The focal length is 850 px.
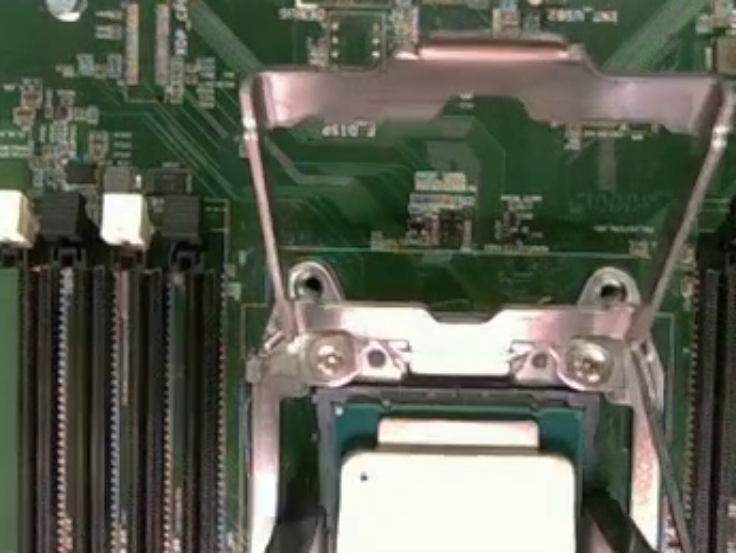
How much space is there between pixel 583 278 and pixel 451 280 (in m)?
0.025

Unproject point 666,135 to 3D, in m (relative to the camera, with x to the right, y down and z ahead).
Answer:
(0.056, -0.026, 0.155)

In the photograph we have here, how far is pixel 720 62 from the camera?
0.153m

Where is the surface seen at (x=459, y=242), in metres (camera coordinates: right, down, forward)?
(0.017, -0.007, 0.159)

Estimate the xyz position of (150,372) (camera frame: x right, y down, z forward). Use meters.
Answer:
(-0.041, 0.018, 0.162)

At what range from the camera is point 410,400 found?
0.157 metres

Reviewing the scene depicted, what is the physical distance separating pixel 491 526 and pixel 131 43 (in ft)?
0.365

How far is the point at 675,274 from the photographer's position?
0.156 metres

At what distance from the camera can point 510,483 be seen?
0.153 meters

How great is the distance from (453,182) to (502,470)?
53mm

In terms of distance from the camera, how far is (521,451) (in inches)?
6.06

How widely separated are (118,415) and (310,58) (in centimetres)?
7.6

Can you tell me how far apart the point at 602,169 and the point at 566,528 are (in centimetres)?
6.6

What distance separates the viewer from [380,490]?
0.155m

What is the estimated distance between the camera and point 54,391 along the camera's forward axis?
163 mm

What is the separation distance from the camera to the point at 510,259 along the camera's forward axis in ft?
0.521

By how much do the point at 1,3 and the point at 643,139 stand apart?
0.124m

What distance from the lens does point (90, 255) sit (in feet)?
0.513
